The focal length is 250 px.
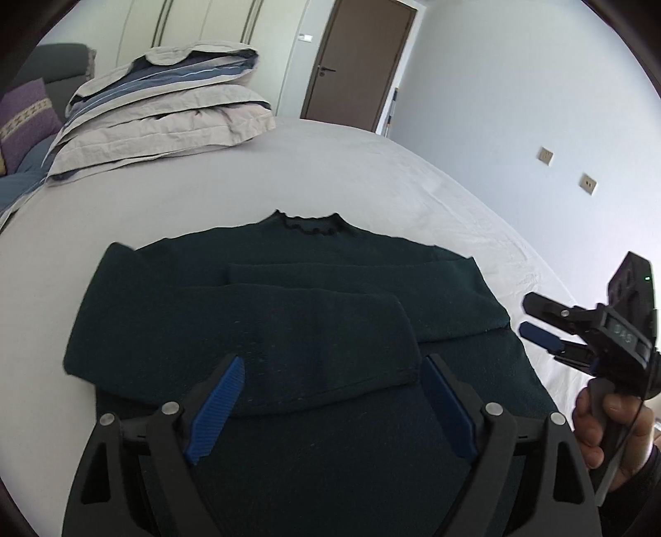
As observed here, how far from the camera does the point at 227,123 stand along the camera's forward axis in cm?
53.9

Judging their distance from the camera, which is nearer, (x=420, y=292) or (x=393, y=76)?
(x=420, y=292)

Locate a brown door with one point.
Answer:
(355, 62)

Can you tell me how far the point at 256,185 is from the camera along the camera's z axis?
46.0 cm

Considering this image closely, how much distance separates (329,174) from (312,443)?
1.866ft

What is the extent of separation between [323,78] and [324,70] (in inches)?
3.91

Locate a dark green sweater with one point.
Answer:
(289, 269)

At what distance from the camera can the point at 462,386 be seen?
82mm

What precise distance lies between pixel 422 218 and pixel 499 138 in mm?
1415

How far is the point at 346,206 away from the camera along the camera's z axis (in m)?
0.48

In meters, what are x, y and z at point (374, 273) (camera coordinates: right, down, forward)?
(0.051, -0.013, 0.303)

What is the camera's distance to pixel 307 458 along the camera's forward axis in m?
0.15

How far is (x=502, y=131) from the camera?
116.3 cm

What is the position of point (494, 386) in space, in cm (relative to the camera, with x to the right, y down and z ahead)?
(17.8, 11.2, 21.9)

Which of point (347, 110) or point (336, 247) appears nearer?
point (336, 247)

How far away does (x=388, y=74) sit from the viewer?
201.8 centimetres

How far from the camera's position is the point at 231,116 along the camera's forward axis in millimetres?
531

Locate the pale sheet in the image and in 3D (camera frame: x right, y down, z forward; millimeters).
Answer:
(331, 174), at (-2, -270, 579)

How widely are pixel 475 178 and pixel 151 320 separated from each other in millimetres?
1910
